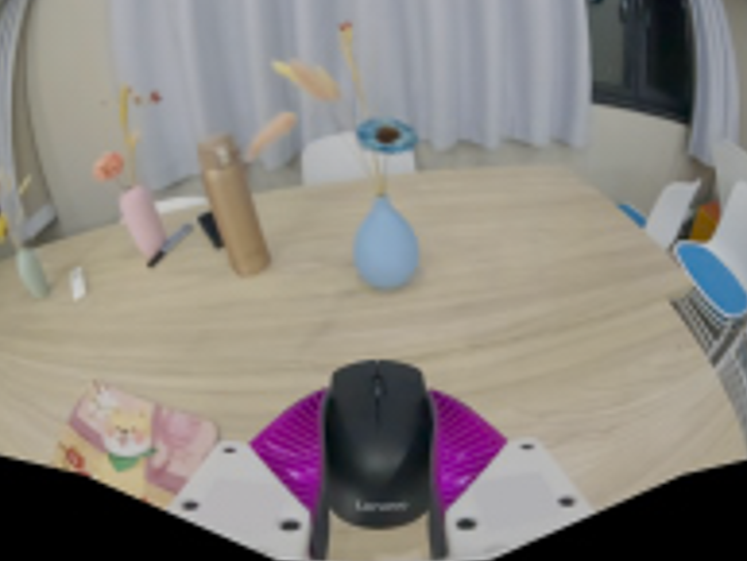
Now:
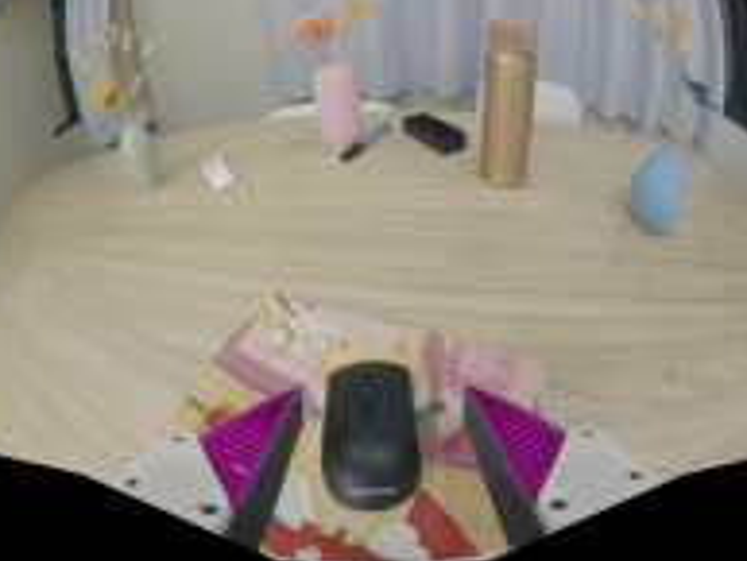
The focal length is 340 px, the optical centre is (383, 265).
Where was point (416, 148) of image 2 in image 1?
[204, 245]
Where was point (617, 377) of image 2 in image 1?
hidden
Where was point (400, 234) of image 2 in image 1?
[162, 331]
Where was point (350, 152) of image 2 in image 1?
[154, 259]
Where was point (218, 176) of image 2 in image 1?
[77, 288]
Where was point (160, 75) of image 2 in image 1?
[55, 175]
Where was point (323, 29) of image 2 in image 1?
[110, 169]
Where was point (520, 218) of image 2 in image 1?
[248, 304]
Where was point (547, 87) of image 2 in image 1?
hidden
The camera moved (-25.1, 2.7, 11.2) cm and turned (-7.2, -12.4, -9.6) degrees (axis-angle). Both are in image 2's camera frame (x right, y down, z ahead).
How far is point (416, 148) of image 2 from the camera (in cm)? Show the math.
In image 1: (204, 245)
Lens distortion: too large to triangulate
Depth: about 52.3 cm
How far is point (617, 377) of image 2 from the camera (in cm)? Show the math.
In image 1: hidden, so can't triangulate
Depth: about 21.6 cm
